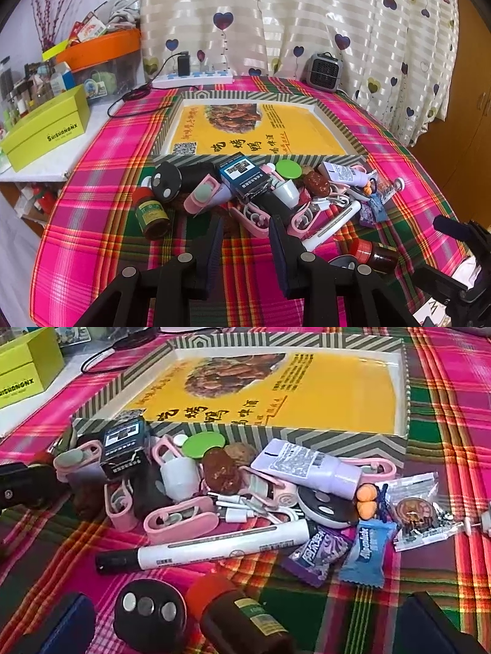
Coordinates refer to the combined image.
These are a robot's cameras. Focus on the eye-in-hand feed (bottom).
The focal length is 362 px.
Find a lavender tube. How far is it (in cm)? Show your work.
Location: (305, 465)
Edge pixels: (260, 453), (359, 484)
Size in the image = sqrt((359 - 260)^2 + (484 - 453)^2) = 104 px
True size ≈ 6.9 cm
Distance = focal length * true size / size in the image = 362 * 6.9 / 104 = 24.0 cm
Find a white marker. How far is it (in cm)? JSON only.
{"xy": [211, 551], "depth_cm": 21.4}
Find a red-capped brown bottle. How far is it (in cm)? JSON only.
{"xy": [240, 627], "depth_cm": 15.1}
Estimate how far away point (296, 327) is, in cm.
56.3
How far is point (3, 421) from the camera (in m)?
0.49
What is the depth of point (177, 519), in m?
0.24
